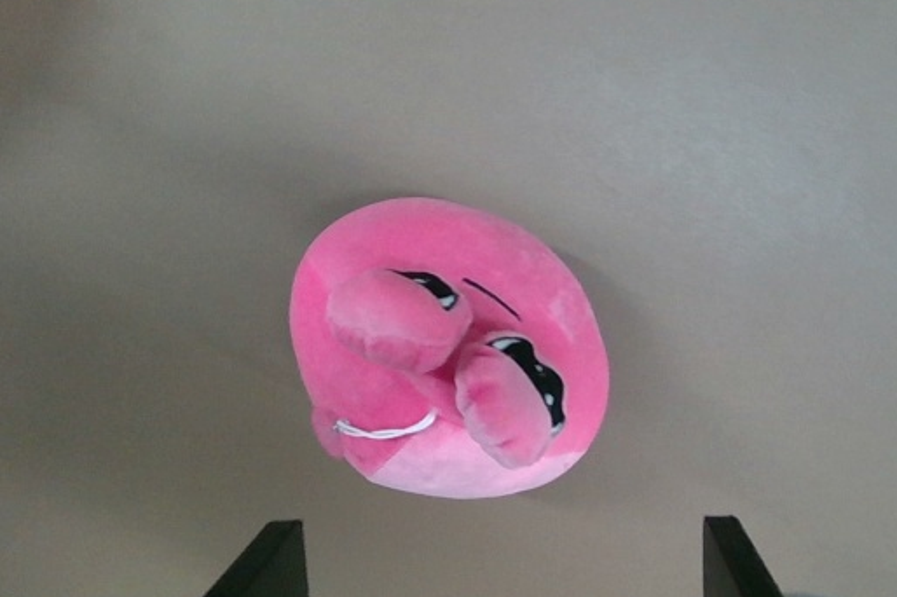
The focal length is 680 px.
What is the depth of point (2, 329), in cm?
46.4
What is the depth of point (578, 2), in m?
0.409
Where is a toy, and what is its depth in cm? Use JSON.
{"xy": [451, 353], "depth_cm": 26.7}
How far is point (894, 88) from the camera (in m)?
0.406
